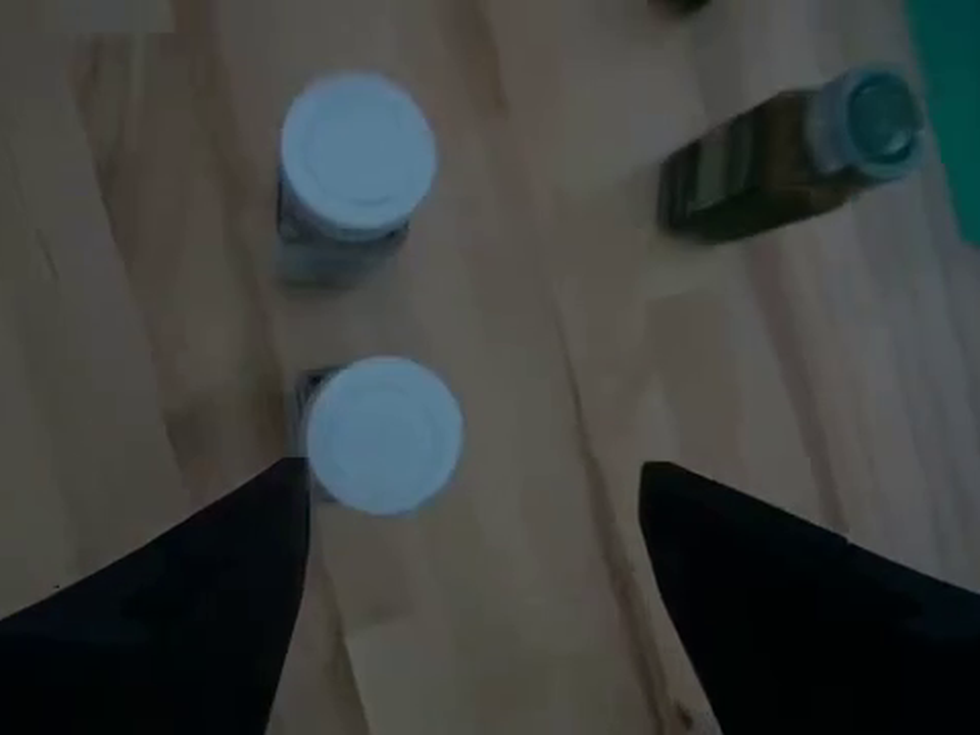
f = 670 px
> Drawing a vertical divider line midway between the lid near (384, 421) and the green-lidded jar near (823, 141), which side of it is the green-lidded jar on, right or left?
right
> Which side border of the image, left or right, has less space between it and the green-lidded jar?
right
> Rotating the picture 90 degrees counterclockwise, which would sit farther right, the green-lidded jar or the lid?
the lid
